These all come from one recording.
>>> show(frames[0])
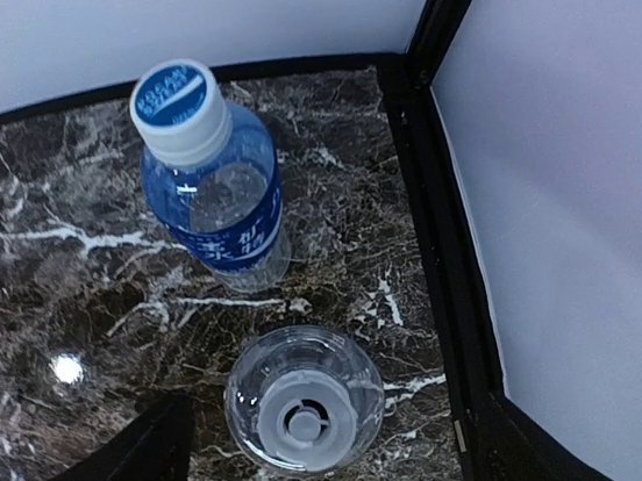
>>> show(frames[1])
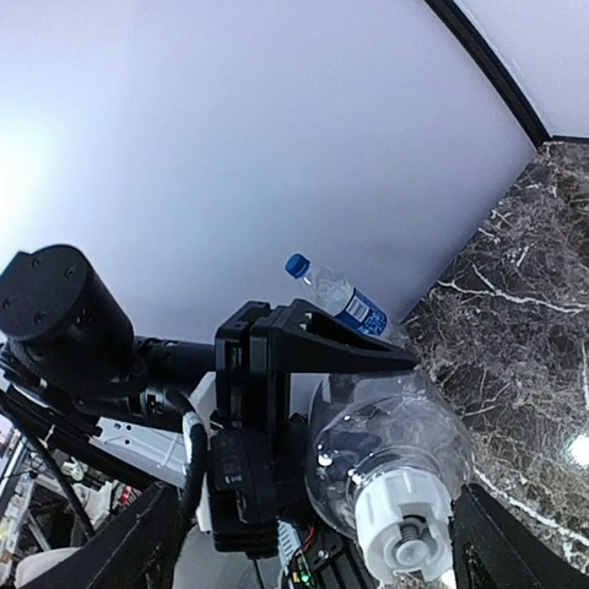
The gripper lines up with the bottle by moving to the right.
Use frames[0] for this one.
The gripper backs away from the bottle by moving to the right.
